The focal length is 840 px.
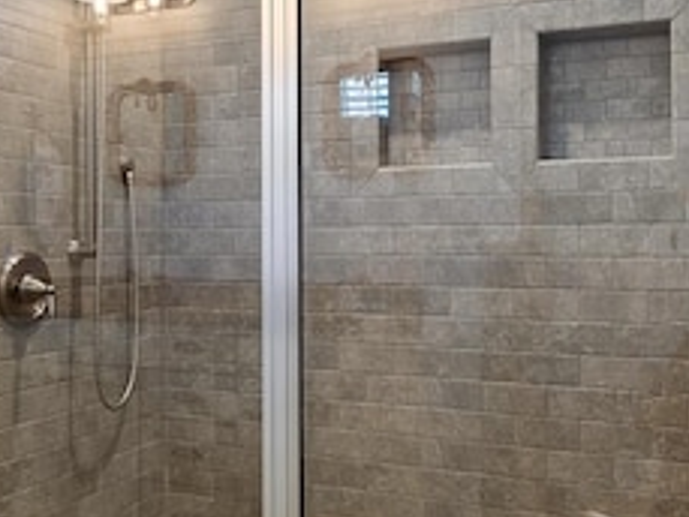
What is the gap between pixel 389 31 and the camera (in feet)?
6.85

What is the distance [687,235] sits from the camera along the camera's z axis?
2.04 metres

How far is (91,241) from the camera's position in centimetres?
205

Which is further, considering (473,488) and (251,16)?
(473,488)

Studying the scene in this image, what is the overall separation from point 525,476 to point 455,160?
0.83 metres

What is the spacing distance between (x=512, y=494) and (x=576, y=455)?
0.19 metres

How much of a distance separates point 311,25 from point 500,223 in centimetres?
73

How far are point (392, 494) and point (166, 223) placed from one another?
883mm

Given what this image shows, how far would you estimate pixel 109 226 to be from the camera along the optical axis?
6.73ft

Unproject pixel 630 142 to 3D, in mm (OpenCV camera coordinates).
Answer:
(689, -283, 2102)

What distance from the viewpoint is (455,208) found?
2194 mm

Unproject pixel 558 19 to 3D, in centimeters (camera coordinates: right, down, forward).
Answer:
(52, -60, 214)

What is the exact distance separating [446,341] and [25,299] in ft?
3.49

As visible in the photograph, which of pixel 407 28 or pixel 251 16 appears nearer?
pixel 251 16

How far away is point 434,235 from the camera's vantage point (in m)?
2.18

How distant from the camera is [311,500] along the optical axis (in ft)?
5.84

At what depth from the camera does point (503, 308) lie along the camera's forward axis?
219 centimetres

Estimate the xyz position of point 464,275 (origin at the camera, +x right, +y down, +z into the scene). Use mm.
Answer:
(304, 42, 2203)

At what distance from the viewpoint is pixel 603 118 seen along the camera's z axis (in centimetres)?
212

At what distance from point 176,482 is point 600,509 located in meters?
1.05
